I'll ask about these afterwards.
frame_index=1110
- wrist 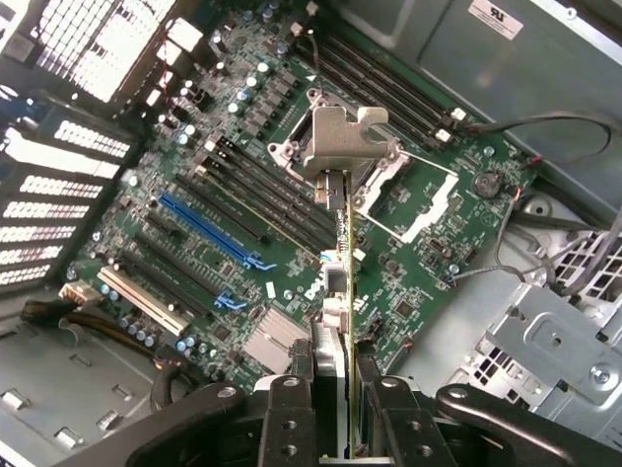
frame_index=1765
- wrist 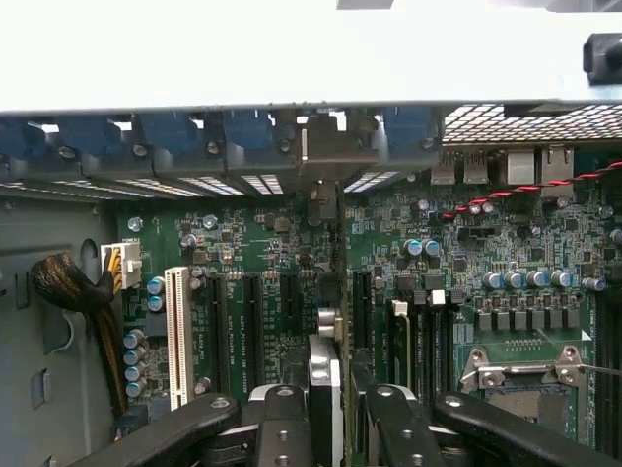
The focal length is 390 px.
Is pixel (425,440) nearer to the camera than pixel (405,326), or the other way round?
pixel (425,440)
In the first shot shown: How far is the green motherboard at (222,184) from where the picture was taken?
31.0 cm
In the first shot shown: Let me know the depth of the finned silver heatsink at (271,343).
32.5 cm
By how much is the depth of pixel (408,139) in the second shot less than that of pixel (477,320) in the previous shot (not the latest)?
23.6 cm
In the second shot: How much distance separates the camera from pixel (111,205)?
21.5 cm
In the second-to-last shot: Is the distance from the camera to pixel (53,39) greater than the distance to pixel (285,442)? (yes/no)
yes
